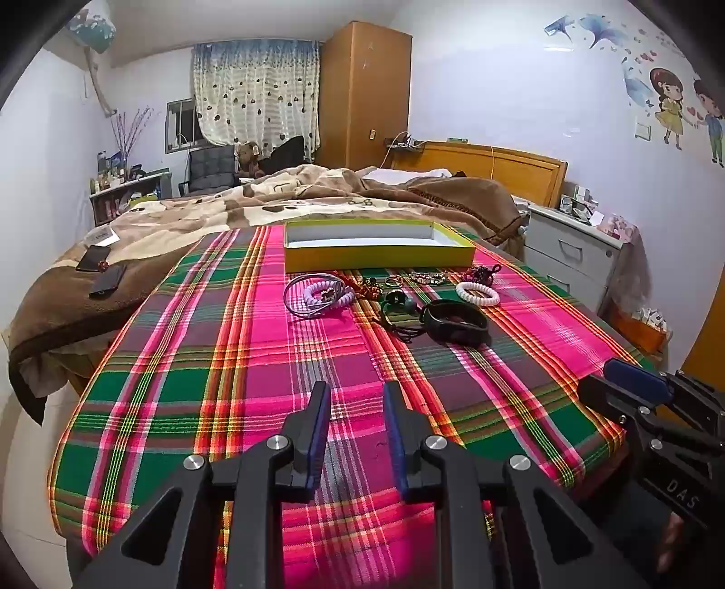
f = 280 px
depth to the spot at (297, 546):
4 inches
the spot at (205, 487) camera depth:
2 inches
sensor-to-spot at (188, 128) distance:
72 inches
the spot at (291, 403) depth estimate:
7 inches
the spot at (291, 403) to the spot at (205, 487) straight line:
5 inches
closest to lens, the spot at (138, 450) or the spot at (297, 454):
the spot at (297, 454)
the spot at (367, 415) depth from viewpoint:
7 inches
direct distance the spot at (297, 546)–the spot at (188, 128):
119 inches
